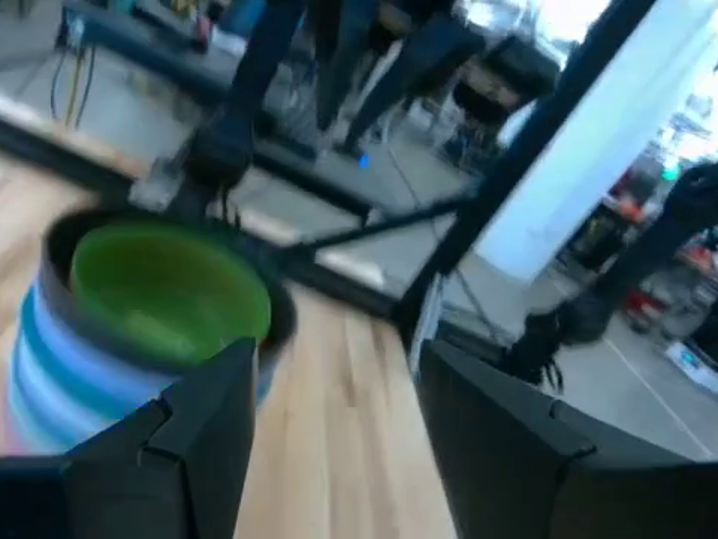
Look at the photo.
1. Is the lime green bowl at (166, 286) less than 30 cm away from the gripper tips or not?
yes
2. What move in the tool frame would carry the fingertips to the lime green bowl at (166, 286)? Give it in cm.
left by 10.0 cm; down by 6.6 cm; forward by 21.4 cm
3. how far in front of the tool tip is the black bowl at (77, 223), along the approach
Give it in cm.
approx. 17.5 cm
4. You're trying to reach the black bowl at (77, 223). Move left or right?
left
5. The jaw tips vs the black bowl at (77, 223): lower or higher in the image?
lower
